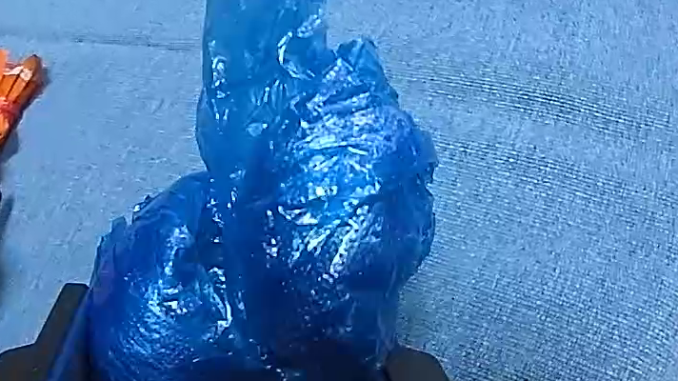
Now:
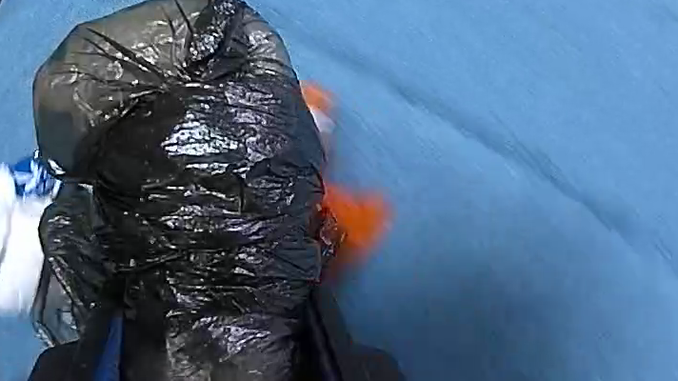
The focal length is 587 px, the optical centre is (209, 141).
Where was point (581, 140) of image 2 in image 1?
[166, 22]
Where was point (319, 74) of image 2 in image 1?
[40, 50]
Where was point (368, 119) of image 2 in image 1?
[62, 60]
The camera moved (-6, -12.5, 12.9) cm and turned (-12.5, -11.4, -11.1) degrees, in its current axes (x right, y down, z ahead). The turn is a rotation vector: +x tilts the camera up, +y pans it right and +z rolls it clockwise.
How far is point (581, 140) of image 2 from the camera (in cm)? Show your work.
Match in image 1: (166, 22)
Lens distortion: too large to triangulate
Depth: about 15.5 cm
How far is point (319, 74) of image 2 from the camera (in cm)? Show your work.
Match in image 1: (40, 50)
Lens distortion: too large to triangulate
Depth: about 22.8 cm
